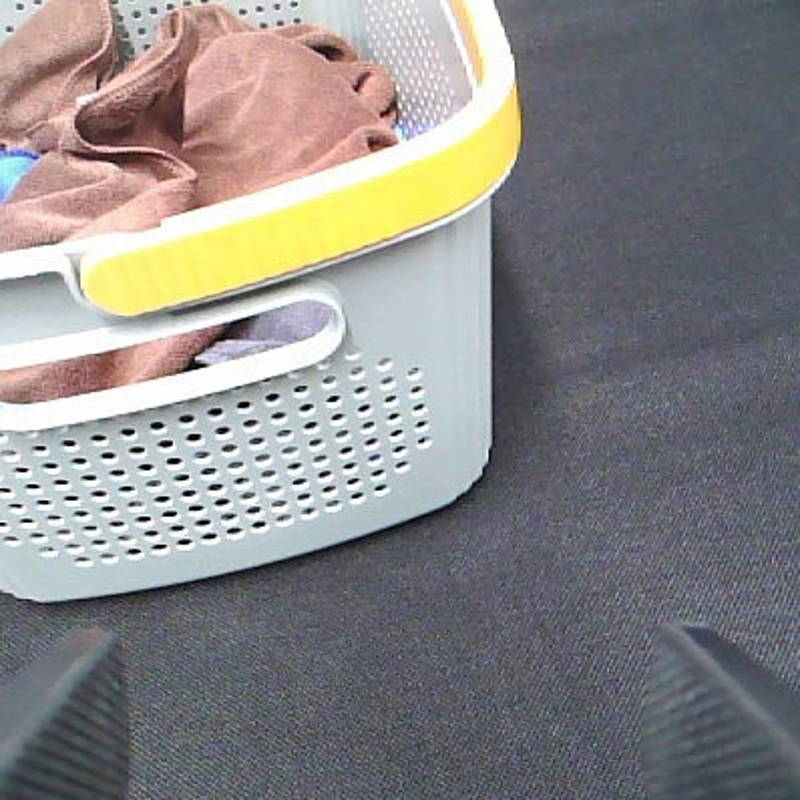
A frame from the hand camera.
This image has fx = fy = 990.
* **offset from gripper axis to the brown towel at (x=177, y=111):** Left: 92 millimetres; up: 49 millimetres.
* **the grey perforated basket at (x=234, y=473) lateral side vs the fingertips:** Left.
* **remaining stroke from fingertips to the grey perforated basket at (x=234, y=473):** 242 millimetres.
